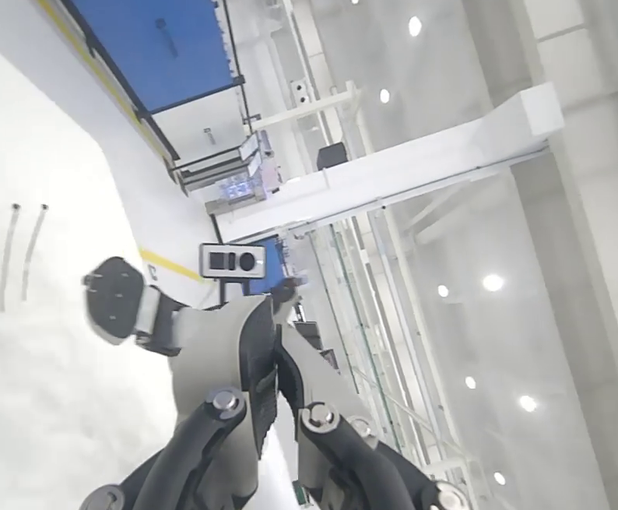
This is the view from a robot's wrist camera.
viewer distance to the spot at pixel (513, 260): 3909 mm
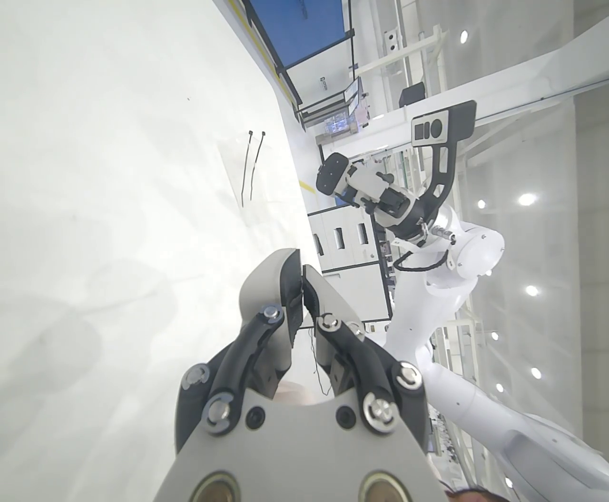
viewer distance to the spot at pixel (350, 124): 3704 mm
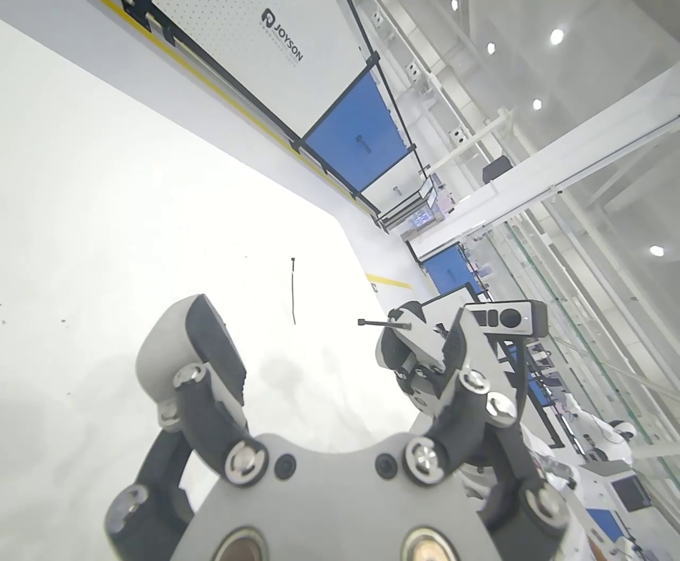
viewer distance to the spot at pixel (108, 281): 196 mm
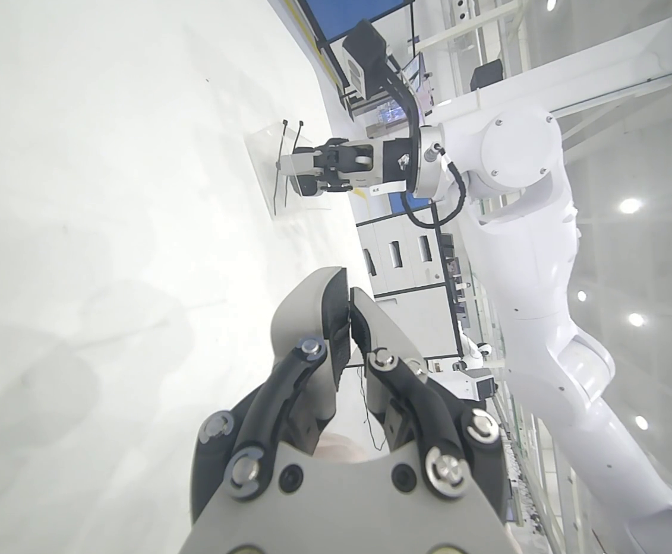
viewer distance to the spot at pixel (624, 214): 3098 mm
